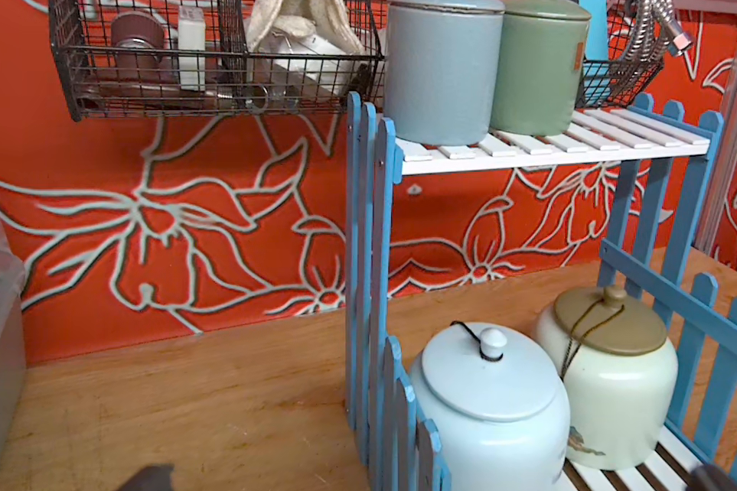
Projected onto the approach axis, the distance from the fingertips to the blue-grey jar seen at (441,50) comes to 25.8 centimeters.
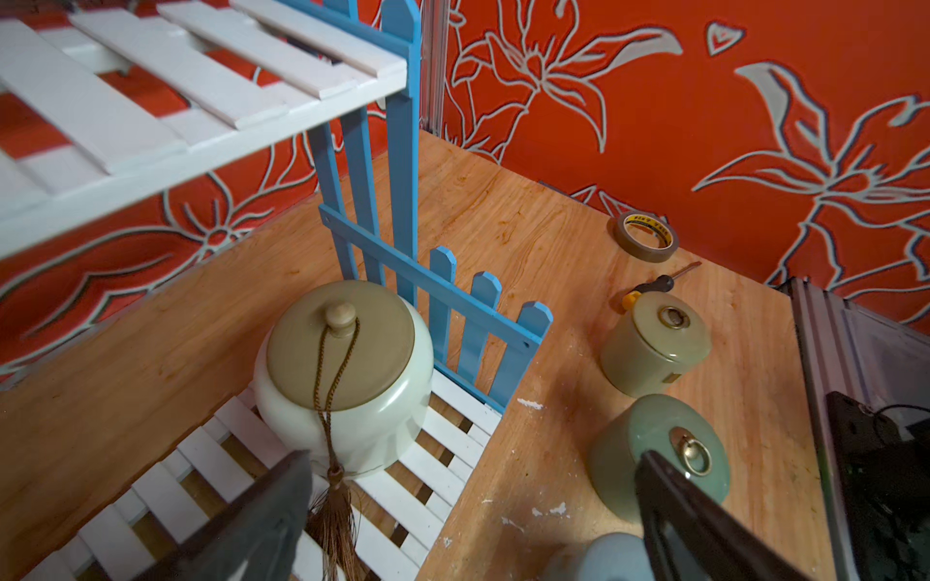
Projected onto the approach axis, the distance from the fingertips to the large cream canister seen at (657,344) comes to 19.1 centimeters.
